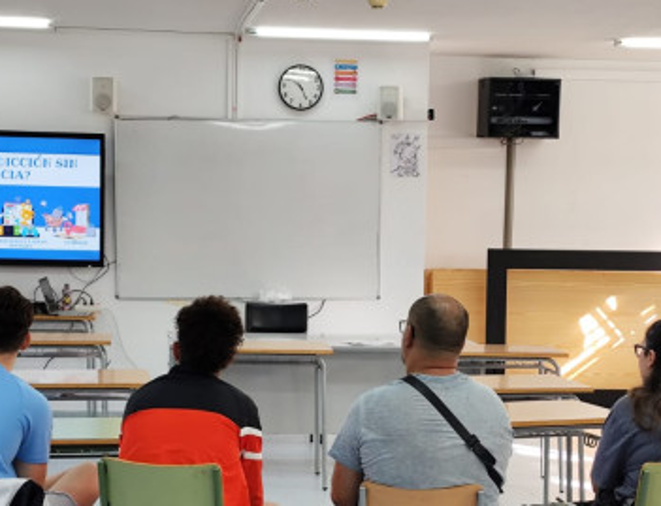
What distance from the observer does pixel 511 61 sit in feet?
32.7

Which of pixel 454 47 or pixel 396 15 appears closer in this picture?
pixel 396 15

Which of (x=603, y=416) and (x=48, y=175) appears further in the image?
(x=48, y=175)

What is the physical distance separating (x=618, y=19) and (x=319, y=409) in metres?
3.14

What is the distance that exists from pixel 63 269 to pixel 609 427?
19.3ft

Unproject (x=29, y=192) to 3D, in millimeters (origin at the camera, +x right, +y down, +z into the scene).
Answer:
(-2072, -413, 8664)

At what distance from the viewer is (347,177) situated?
8.94 meters

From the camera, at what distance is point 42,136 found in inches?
340

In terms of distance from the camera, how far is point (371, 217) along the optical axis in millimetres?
8976

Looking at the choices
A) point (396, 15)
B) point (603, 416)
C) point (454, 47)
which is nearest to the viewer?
point (603, 416)

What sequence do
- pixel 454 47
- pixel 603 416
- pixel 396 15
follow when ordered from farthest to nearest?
pixel 454 47 > pixel 396 15 > pixel 603 416

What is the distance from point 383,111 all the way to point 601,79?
221 cm

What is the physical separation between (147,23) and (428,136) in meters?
2.40

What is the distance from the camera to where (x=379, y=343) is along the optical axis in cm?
720

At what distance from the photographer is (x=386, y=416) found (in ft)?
10.8

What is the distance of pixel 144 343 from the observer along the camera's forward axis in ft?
29.1

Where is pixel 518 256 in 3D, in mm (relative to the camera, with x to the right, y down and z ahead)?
(1453, 29, 9621)

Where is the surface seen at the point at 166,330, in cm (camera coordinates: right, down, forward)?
(-115, 54, 878)

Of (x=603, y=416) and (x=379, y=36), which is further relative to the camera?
(x=379, y=36)

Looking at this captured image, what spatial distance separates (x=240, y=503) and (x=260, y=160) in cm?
579

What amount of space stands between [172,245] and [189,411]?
567cm

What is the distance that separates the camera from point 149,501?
3.14 meters

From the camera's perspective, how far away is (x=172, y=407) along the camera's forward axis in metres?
3.26
